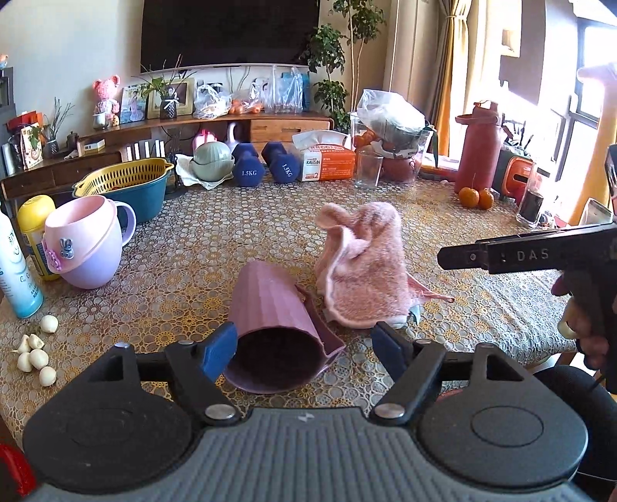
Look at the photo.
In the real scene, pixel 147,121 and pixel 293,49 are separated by 1.08 m, point to point.
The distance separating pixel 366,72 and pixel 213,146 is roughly 1.67 m.
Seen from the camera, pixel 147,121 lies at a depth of 1.56 m.
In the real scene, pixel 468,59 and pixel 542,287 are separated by 1.75 m, point to point.
